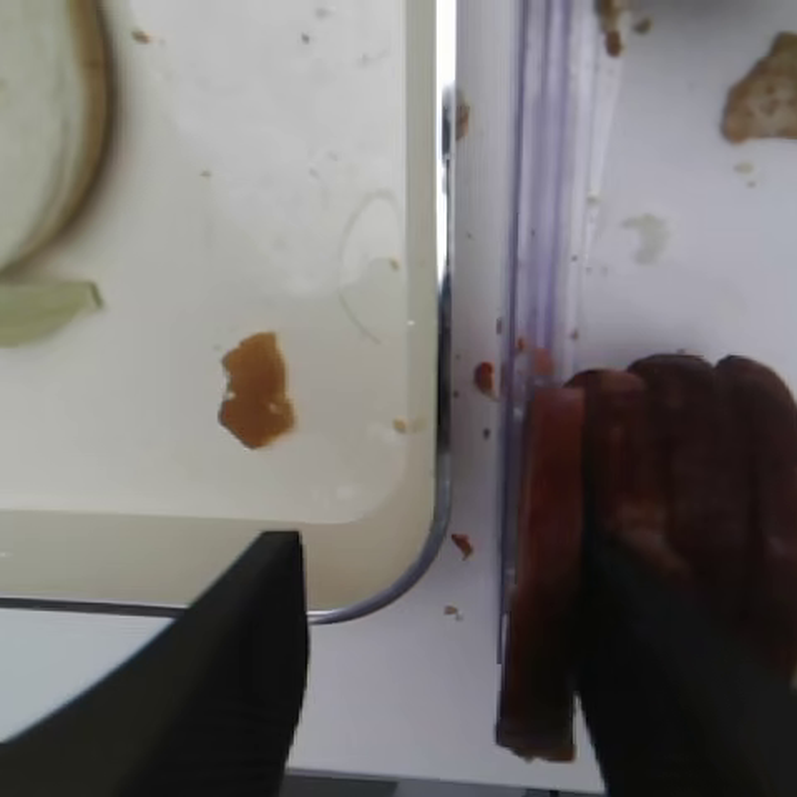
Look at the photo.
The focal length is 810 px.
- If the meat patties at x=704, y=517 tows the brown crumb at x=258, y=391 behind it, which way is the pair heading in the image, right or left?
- Right
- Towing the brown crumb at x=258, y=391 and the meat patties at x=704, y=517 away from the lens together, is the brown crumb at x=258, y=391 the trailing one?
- No
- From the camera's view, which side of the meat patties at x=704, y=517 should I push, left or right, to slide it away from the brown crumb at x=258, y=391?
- Left
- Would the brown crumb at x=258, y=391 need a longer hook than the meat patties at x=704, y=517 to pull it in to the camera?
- Yes
